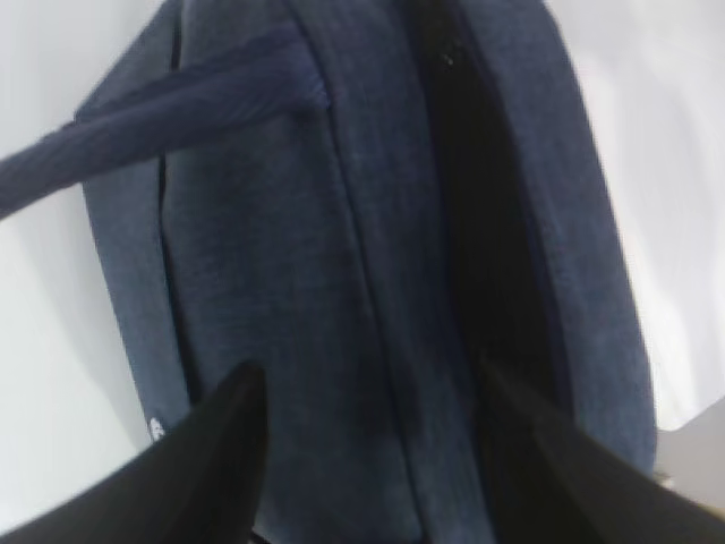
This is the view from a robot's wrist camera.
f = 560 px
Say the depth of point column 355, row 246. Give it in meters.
0.111 meters.

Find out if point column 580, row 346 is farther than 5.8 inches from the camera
No.

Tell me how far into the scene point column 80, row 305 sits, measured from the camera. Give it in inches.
10.1 inches.

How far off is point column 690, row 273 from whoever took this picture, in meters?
0.530 meters.

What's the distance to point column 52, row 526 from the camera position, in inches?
2.5 inches.

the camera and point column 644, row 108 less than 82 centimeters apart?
Yes.

